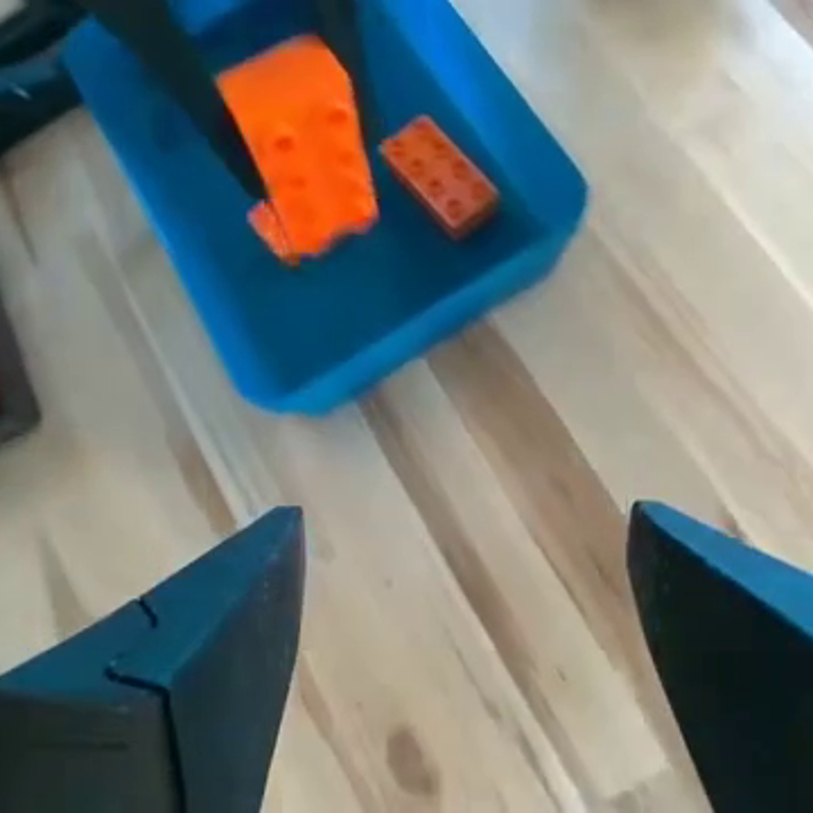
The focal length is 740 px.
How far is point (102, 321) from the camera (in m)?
0.435
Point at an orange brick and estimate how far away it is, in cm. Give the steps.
Location: (432, 168)
Endpoints: (402, 131), (482, 223)
Size in the image = √((482 - 402)² + (223 - 131)²) = 122 px
True size ≈ 6.8 cm
Distance = focal length × true size / size in the image = 740 × 6.8 / 122 = 41.2 cm
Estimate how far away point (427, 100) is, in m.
0.425
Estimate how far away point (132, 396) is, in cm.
42.1
